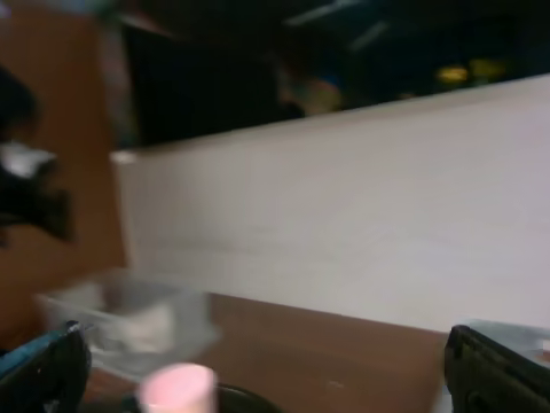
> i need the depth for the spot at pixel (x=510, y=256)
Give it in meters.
It's roughly 0.551 m from the lens.
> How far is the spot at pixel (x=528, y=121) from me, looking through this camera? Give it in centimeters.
Somewhere near 51.1 cm.
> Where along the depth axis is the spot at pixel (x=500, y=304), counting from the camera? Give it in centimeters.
Roughly 56.9 cm from the viewpoint.
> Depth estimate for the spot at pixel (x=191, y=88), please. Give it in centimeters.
Maybe 110.8 cm.
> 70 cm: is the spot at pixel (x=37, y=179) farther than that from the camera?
No.
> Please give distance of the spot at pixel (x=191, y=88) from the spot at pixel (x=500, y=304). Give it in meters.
About 0.944 m, straight-line.
